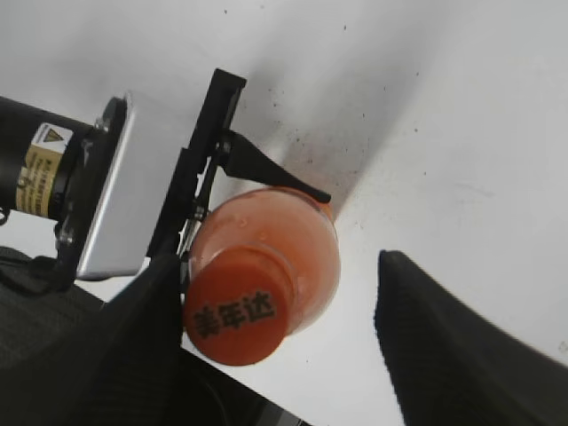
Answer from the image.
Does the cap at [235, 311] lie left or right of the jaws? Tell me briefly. The cap at [235, 311]? left.
